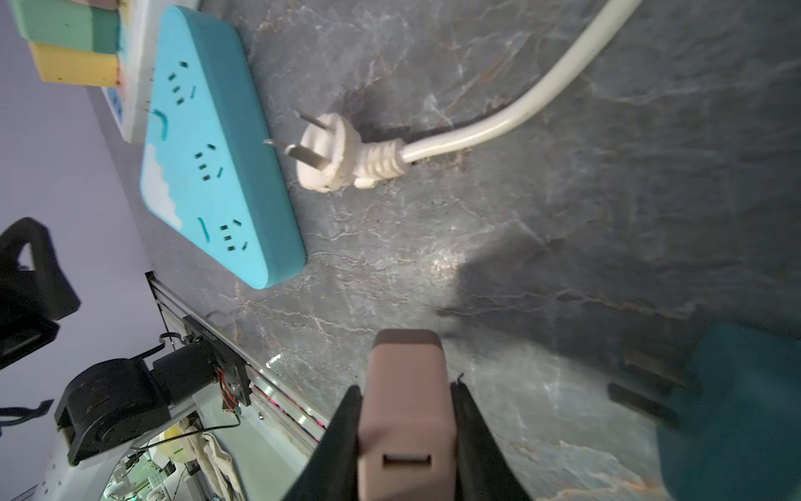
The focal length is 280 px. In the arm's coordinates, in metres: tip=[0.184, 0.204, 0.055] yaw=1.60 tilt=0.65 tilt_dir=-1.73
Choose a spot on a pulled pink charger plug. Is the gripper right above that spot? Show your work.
Pulled pink charger plug: pixel (405, 429)
Where the gripper would land: (462, 333)
Gap right in the picture ≈ 0.013 m (as if seen from straight overhead; perspective puts the point's pixel left of the landing spot)
Gap up in the picture ≈ 0.017 m (as if seen from straight overhead; perspective puts the point's pixel below the landing spot)
Picture right, in the arm's axes = (cos(yaw), sin(yaw)) = (cos(1.60), sin(1.60)) = (-0.029, 1.000)
Picture up, in the arm's axes = (-sin(yaw), cos(yaw)) = (-1.000, -0.029)
Move = gap right × picture right + gap up × picture up = 0.013 × (-0.029, 1.000) + 0.017 × (-1.000, -0.029) = (-0.017, 0.013) m
Goal = tip + move = (0.184, 0.204) + (-0.017, 0.013) = (0.167, 0.217) m
Length of the move = √((-0.017)² + 0.013²) = 0.021 m
Lined up (within 0.02 m)? 0.021 ≥ 0.02, so no
